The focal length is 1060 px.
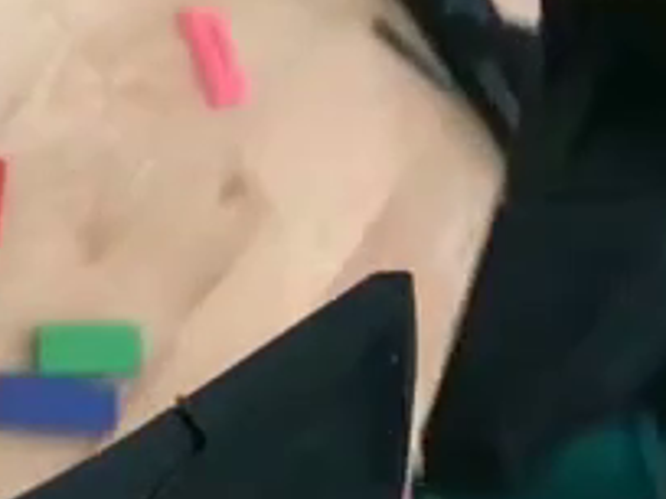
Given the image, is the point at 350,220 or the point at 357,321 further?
the point at 350,220

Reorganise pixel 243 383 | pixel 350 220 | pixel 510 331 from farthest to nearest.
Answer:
pixel 350 220 → pixel 510 331 → pixel 243 383

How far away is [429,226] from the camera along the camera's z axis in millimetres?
639

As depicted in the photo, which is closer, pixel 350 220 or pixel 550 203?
pixel 550 203

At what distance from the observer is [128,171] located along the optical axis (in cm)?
48.9

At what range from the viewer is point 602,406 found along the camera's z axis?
102 mm

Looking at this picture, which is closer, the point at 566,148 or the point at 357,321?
the point at 357,321

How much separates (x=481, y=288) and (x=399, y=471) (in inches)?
0.93

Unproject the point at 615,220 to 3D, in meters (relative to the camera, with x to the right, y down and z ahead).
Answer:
(0.030, -0.003, 0.110)

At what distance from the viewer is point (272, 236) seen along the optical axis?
54.0 cm

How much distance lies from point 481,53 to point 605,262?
23.59 inches

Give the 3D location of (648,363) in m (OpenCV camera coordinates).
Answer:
(0.032, 0.012, 0.105)

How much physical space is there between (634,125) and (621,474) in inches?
1.64

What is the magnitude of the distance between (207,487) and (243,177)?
476 millimetres

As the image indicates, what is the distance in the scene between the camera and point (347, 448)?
0.084 m

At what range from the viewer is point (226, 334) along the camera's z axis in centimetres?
50.3

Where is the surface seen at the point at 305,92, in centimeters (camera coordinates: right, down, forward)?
(-1.3, -8.6, 59.0)

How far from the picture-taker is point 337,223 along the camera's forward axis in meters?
0.580

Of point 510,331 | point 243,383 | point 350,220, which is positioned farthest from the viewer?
point 350,220

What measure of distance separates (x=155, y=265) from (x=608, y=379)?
39.5cm

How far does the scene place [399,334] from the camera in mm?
96

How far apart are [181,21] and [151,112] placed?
58 millimetres

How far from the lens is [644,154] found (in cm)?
11.5
